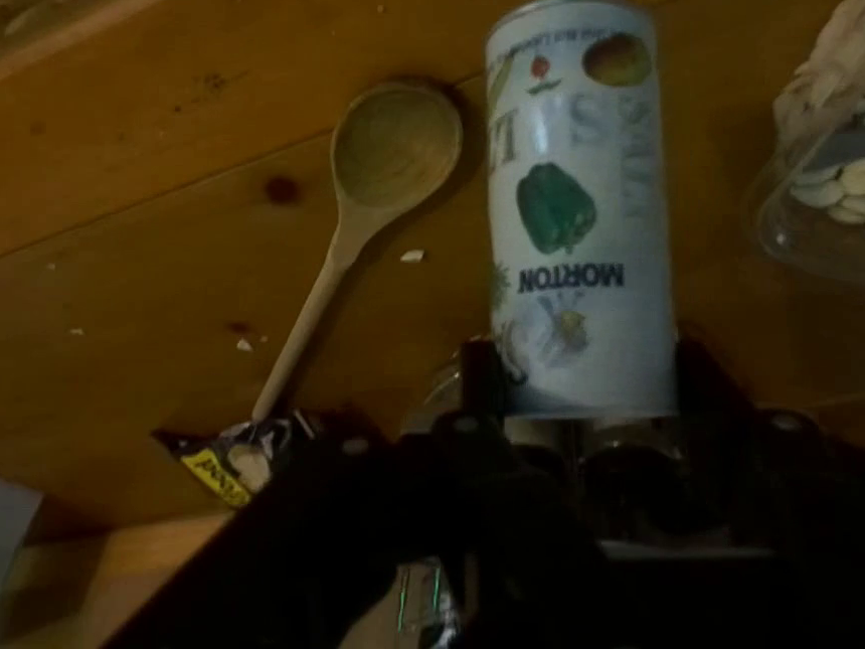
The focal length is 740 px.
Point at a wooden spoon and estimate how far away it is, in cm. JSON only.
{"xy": [380, 177], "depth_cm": 33.9}
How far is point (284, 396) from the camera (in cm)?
49.9
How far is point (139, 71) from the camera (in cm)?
31.3
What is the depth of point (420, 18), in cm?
28.9
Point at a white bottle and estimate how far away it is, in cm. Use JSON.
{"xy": [579, 197], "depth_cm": 15.0}
